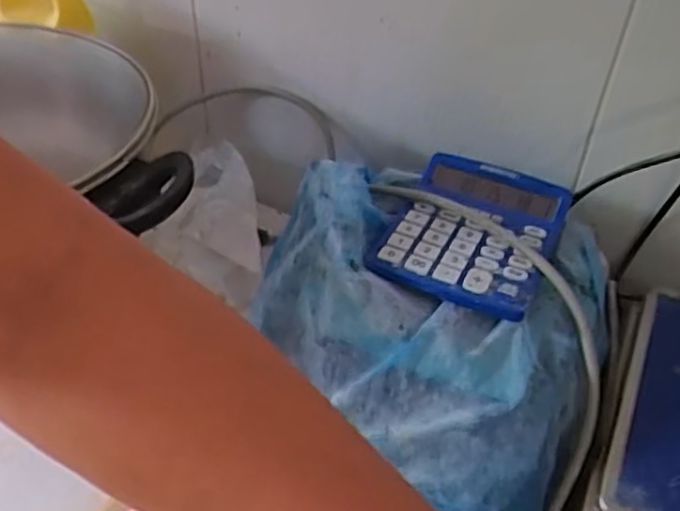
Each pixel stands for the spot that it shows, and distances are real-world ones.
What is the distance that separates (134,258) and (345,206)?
9.52 inches

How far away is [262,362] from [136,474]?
6.2 cm

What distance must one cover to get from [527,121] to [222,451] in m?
0.57

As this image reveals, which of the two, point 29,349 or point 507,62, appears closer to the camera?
point 29,349

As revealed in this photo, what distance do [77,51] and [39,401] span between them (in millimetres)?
435

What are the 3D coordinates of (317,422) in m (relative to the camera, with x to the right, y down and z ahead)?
(-0.009, 0.067, 0.274)

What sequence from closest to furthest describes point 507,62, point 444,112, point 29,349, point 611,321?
point 29,349, point 611,321, point 507,62, point 444,112

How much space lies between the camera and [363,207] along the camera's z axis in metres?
0.51

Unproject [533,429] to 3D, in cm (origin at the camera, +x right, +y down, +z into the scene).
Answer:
(12.5, 11.2, 43.7)

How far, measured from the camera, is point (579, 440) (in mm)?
458

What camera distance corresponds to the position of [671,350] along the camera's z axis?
0.52 metres

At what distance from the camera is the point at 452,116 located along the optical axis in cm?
73.9

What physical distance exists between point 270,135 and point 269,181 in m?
0.07

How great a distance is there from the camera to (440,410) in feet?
1.50

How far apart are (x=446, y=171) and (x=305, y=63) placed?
18.7cm

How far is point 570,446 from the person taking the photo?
17.90 inches

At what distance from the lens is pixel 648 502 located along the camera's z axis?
0.42 metres

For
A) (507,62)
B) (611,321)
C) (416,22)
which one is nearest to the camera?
(611,321)

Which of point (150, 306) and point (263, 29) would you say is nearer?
point (150, 306)

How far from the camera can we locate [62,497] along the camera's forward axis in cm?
48.9

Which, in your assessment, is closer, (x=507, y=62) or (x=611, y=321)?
(x=611, y=321)

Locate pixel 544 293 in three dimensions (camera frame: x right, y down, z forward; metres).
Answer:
(0.151, 0.028, 0.503)

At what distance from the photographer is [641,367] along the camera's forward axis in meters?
0.51
